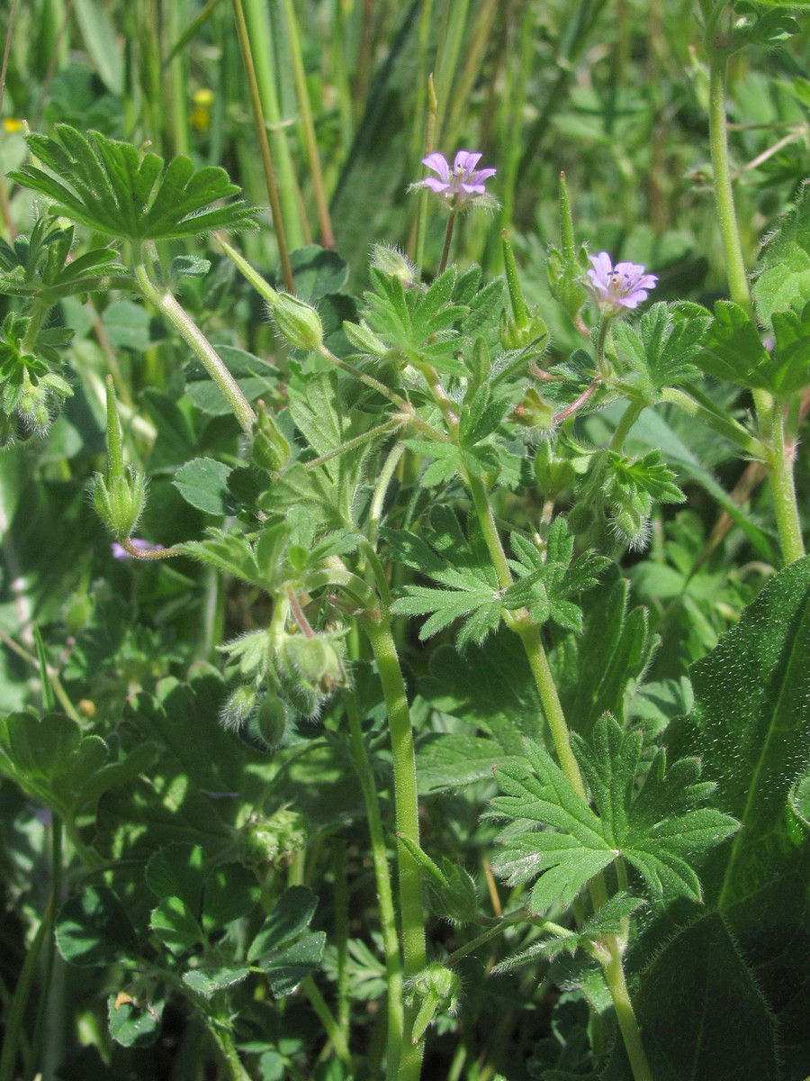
(1) What's the camera's distance to the green seed pod located at 120,501? Reply in plain English.
Solution: Measured from the camera, the green seed pod located at 120,501 is 175mm away.
(2) In the real world, how long is the palmate leaf located at 130,189? Reply in plain English.
Solution: End to end, the palmate leaf located at 130,189 spans about 27mm.
(3) From the camera, how far is the hairy stem located at 198,346? Reply in plain English.
Solution: In camera coordinates, the hairy stem located at 198,346 has a depth of 175mm.
(4) What's the actual width across the hairy stem located at 198,346? Reply in plain English.
Solution: The width of the hairy stem located at 198,346 is 2mm.
(5) i need the depth for the green flower bud located at 433,995
Reply in plain English.
Solution: The range from the camera to the green flower bud located at 433,995 is 167mm.
